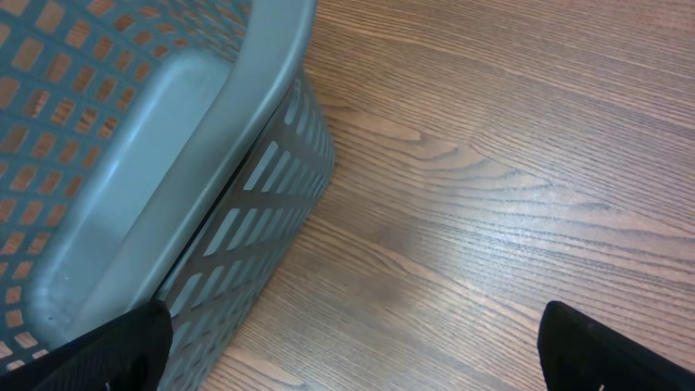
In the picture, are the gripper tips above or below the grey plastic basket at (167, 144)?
below
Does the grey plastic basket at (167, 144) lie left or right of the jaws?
left
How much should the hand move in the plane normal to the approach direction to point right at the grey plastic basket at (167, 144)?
0.204 meters left, 0.049 meters down
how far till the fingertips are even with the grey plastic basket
0.307 meters
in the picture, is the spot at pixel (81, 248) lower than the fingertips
no
